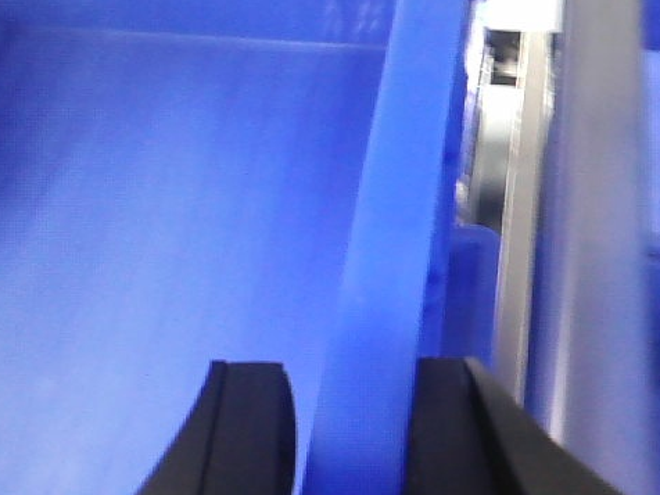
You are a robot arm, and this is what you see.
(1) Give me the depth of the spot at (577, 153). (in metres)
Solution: I'd say 0.292 metres.
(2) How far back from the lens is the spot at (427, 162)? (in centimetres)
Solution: I'd say 16.2 centimetres.
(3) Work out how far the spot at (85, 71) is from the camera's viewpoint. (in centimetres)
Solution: 38.2 centimetres, roughly.
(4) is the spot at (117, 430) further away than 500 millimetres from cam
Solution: no
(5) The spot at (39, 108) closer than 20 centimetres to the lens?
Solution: no
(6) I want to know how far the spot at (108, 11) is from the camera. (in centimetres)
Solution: I'd estimate 35.5 centimetres.
